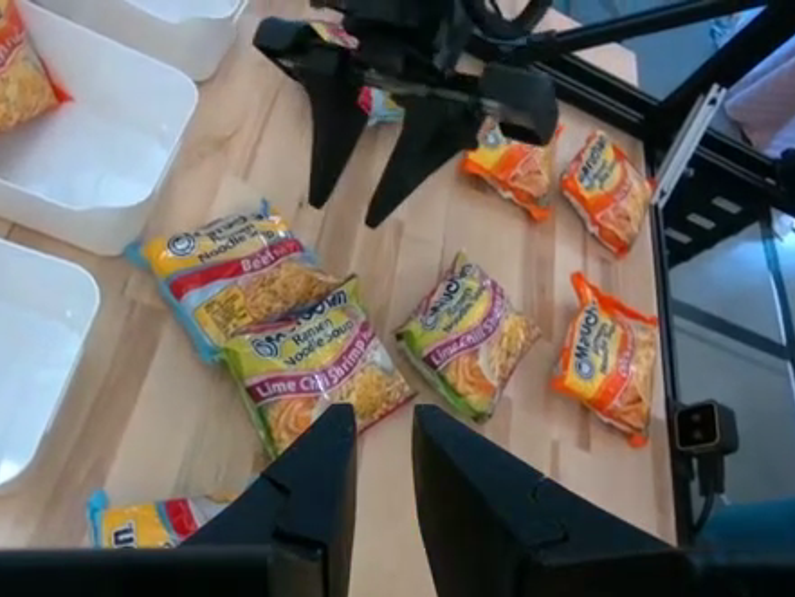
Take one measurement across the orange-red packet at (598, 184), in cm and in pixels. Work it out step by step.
Real size ~ 10.5 cm
Edge pixels: (572, 160), (640, 222)
Size in pixels = sqrt((640 - 572)**2 + (222 - 160)**2) = 92 px
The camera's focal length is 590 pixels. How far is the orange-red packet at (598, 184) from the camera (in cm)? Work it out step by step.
Distance from the camera = focal length * real size / size in pixels = 590 * 10.5 / 92 = 67.3 cm
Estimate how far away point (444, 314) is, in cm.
50.0
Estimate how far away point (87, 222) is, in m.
0.410
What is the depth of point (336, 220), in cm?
54.9
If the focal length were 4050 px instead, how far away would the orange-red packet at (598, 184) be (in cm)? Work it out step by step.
Distance from the camera = focal length * real size / size in pixels = 4050 * 10.5 / 92 = 462.2 cm
